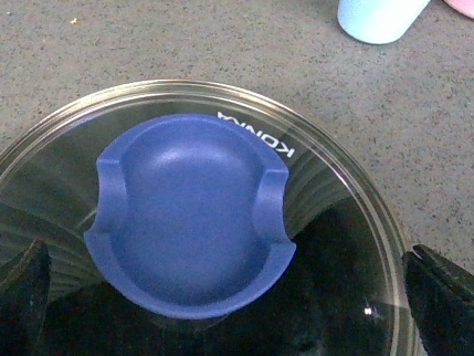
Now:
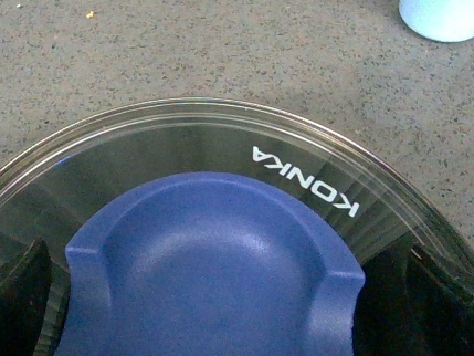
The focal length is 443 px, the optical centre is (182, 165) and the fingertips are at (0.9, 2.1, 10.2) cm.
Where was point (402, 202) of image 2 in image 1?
[334, 159]
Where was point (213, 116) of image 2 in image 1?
[185, 94]
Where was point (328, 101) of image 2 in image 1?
[280, 92]
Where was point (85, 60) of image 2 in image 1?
[71, 60]
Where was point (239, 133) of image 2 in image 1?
[205, 106]
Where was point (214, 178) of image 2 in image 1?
[188, 119]
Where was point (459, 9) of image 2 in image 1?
[382, 17]
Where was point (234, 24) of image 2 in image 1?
[200, 29]
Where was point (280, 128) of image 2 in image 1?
[238, 102]
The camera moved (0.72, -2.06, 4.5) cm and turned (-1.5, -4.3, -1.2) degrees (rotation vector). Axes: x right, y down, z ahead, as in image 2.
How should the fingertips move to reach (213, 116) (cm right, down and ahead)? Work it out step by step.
In image 1: (185, 94)
Lens distortion: small
With the camera's turn undone = (185, 94) rotated by (1.5, 4.3, 1.2) degrees = (220, 82)
Parallax in y = 82 − 116 = -34 px
Pixels from centre = 82 − 165 = -83 px
Depth = (focal length × move down − pixels from centre × move ahead) / parallax = (443 × (-2.06) − (-83) × 4.5) / (-34) = (-912.58 − (-373.5)) / (-34) = -539.08 / (-34) = 15.9 cm
Right of the camera = (x − centre x) × depth / focal length = (213 − 182) × 15.9 / 443 = 1.1 cm
Down from the camera = (y − centre y) × depth / focal length = (116 − 165) × 15.9 / 443 = -1.8 cm
Offset = (right, down, depth) − fingertips = (1.1, -1.8, 15.9) − (0.9, 2.1, 10.2) = (0.2, -3.9, 5.7) cm
Between the fingers? no
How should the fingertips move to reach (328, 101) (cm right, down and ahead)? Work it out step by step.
In image 1: (280, 92)
Lens distortion: small
With the camera's turn undone = (280, 92) rotated by (1.5, 4.3, 1.2) degrees = (318, 81)
Parallax in y = 81 − 101 = -20 px
Pixels from centre = 81 − 165 = -84 px
Depth = (focal length × move down − pixels from centre × move ahead) / parallax = (443 × (-2.06) − (-84) × 4.5) / (-20) = (-912.58 − (-378)) / (-20) = -534.58 / (-20) = 26.7 cm
Right of the camera = (x − centre x) × depth / focal length = (328 − 182) × 26.7 / 443 = 8.8 cm
Down from the camera = (y − centre y) × depth / focal length = (101 − 165) × 26.7 / 443 = -3.9 cm
Offset = (right, down, depth) − fingertips = (8.8, -3.9, 26.7) − (0.9, 2.1, 10.2) = (7.9, -6.0, 16.5) cm
Between the fingers? no
